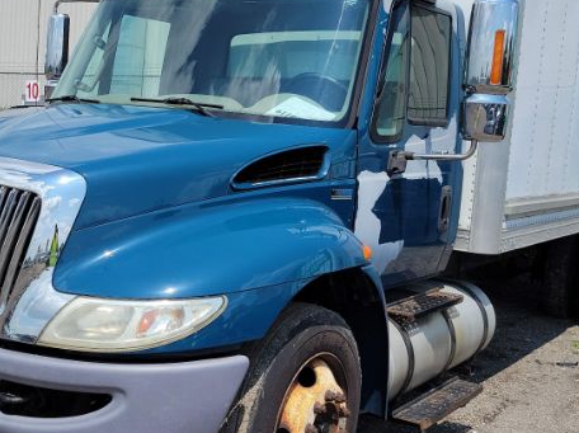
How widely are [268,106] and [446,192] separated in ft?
4.74

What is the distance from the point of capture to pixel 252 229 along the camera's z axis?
3188 millimetres

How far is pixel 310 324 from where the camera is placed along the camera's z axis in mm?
3367

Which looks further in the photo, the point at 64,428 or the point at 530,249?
the point at 530,249

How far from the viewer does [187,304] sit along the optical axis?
2793 millimetres

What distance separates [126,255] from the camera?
2.86 meters

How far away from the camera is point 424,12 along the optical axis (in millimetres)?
4411

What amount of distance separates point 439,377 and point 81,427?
2922 mm

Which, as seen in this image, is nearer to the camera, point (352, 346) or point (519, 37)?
point (352, 346)

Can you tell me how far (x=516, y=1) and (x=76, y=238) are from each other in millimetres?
2342

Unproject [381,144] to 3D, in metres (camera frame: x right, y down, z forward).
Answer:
(0.46, -0.37, 4.10)

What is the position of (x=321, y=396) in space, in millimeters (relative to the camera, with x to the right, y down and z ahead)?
(136, 767, 3463)

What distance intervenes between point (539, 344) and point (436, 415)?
3339 millimetres

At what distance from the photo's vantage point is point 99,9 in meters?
4.72

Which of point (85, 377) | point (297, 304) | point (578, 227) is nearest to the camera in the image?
point (85, 377)

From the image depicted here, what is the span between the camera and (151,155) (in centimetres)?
314

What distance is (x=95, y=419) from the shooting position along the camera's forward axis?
2751 millimetres

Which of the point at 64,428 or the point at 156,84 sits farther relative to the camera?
the point at 156,84

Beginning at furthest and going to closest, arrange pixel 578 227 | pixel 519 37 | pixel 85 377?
pixel 578 227
pixel 519 37
pixel 85 377

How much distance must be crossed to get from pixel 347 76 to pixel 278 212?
90 cm

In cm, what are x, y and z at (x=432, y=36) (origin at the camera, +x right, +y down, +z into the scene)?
(79, -100, 449)

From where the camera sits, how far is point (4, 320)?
2.79 metres

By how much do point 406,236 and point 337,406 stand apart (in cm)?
128
